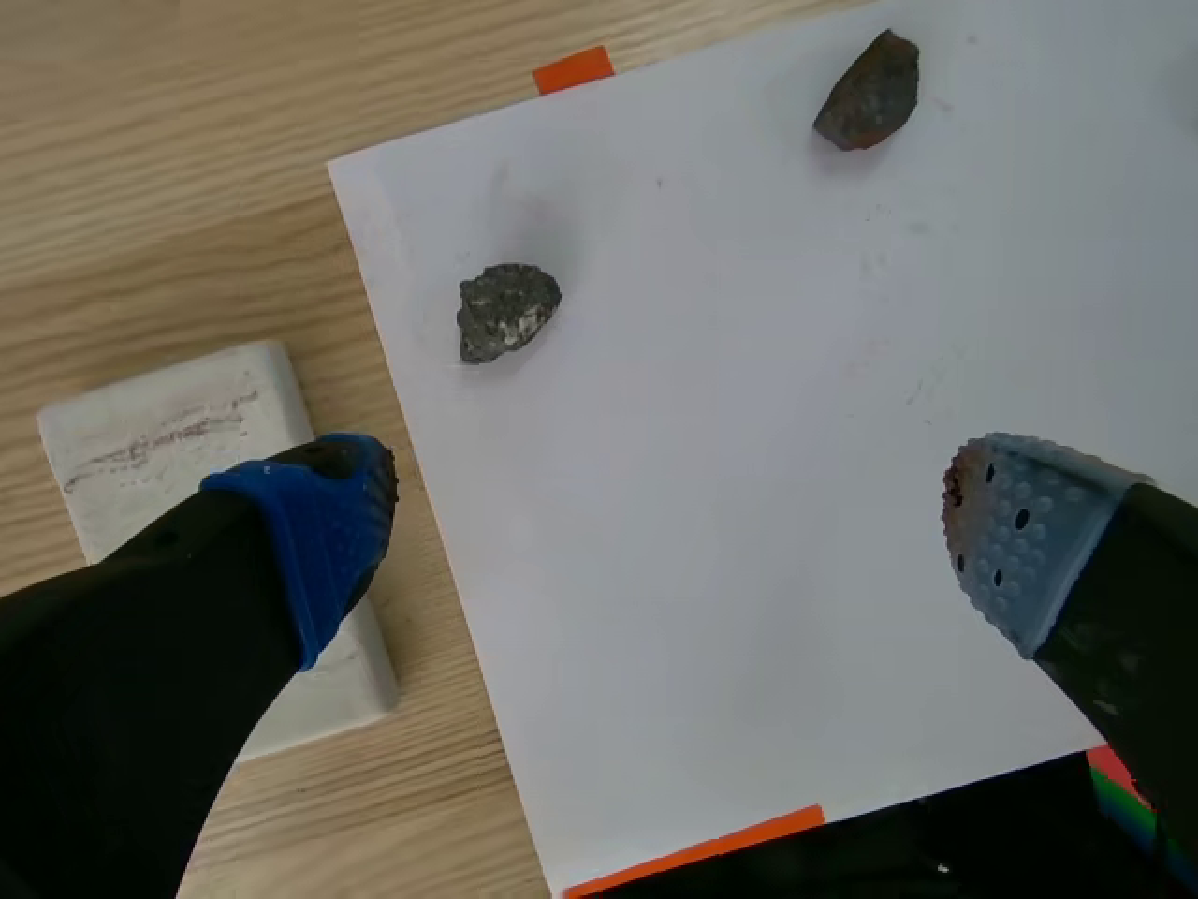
With the gripper opened to 4.4 centimetres, will the dark mineral at (871, 102) fit between the fingers? Reply YES or NO. -> YES
